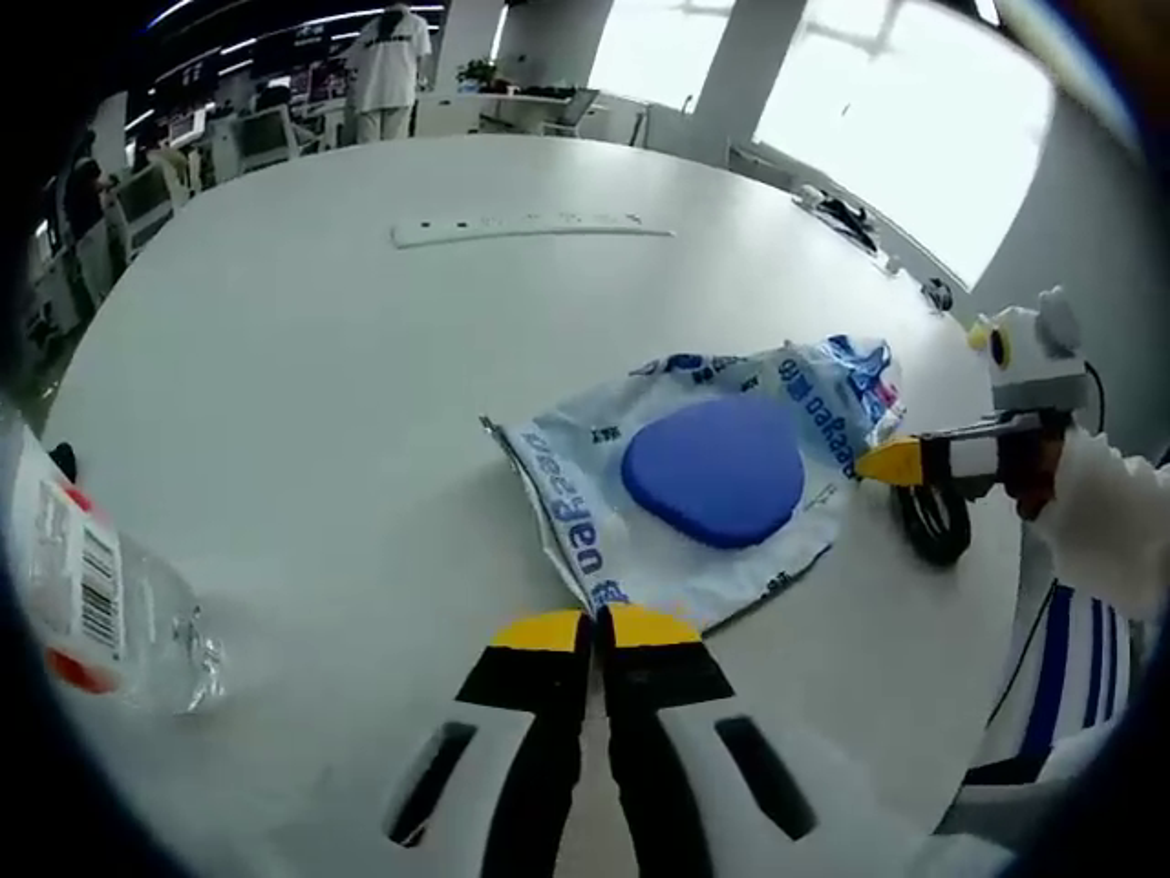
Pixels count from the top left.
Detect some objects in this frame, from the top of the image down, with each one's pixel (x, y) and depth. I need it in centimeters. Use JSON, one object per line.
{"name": "office chair", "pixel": [567, 125], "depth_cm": 220.5}
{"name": "white power strip", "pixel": [408, 235], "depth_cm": 27.0}
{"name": "white blue plastic bag", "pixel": [841, 394], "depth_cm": 21.5}
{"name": "blue rounded object", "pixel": [726, 472], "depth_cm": 17.1}

